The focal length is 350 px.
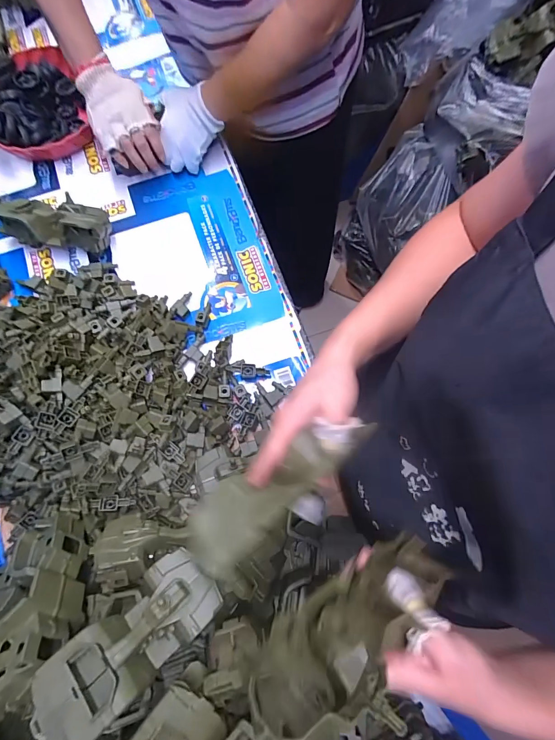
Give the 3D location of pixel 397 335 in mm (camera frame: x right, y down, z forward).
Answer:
(109, -28, 320)

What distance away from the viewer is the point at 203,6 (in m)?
0.469

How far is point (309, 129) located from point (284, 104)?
6.1 cm

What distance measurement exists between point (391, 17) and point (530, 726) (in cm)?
141.4

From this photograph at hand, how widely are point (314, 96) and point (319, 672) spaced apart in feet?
2.528

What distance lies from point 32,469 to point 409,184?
1.049 metres

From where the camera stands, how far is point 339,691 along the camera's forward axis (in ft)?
0.632

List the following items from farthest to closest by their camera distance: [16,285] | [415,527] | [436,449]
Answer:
[16,285] → [415,527] → [436,449]

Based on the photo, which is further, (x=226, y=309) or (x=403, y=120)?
(x=403, y=120)

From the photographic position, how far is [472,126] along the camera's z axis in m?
0.820

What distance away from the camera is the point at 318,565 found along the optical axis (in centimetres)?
41.9

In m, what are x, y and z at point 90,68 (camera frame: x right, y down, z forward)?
(-0.289, -0.460, 0.568)

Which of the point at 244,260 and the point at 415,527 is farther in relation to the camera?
the point at 244,260

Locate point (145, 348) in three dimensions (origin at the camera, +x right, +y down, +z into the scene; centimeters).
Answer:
(-19.6, -2.7, 51.1)

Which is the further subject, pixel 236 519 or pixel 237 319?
pixel 237 319

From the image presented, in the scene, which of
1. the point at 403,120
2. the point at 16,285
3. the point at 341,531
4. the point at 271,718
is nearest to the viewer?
the point at 271,718

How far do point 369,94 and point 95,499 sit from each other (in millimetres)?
1301

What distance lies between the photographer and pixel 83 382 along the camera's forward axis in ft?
1.606

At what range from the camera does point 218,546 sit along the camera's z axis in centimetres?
18.2

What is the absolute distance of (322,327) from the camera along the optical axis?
137.8 cm

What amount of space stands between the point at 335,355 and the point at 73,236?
51.7cm

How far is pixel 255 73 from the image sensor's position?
0.508 meters

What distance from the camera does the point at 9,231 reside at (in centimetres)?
59.2
